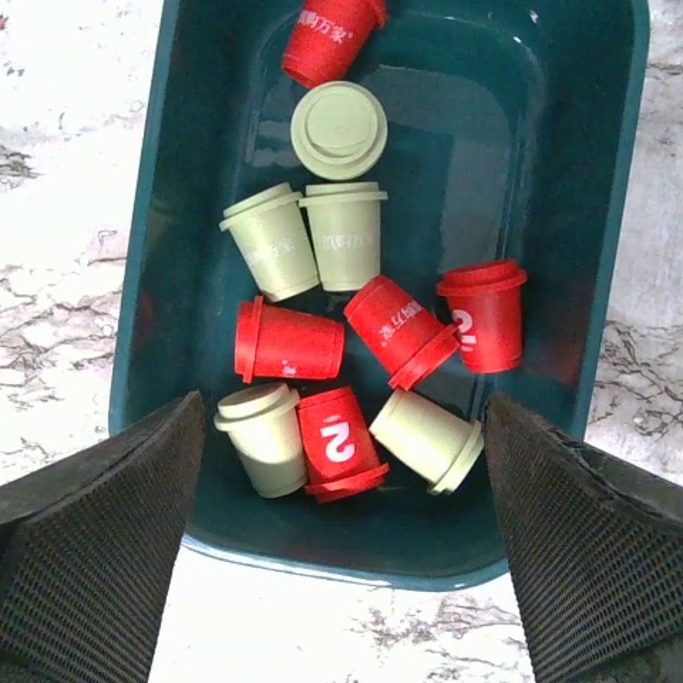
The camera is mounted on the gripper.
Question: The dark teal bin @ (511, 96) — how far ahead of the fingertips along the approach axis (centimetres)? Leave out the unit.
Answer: 16.3

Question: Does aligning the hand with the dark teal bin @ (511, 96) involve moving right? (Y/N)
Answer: Y.

